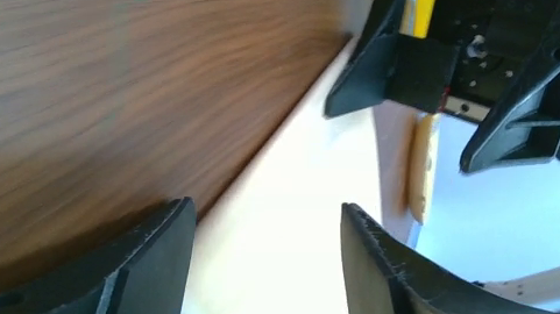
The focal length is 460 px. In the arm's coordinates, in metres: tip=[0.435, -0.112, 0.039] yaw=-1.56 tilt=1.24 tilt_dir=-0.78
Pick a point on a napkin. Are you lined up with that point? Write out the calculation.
Napkin: pixel (295, 248)
Going straight down, the gripper lands at: (194, 200)
Offset right in the picture ≈ 0.096 m
Offset up in the picture ≈ -0.051 m
Picture right, in the arm's axes = (cos(yaw), sin(yaw)) = (cos(-1.56), sin(-1.56)) = (0.011, -1.000)
Picture up, in the arm's axes = (-sin(yaw), cos(yaw)) = (1.000, 0.011)
Move = offset right · picture right + offset up · picture up = 0.096 · (0.011, -1.000) + (-0.051) · (1.000, 0.011) = (-0.050, -0.097) m
New position = tip + move = (0.435, -0.112) + (-0.050, -0.097) = (0.385, -0.209) m
Distance to move = √((-0.050)² + (-0.097)²) = 0.109 m
Lined up (within 0.02 m)? 0.109 ≥ 0.02, so no
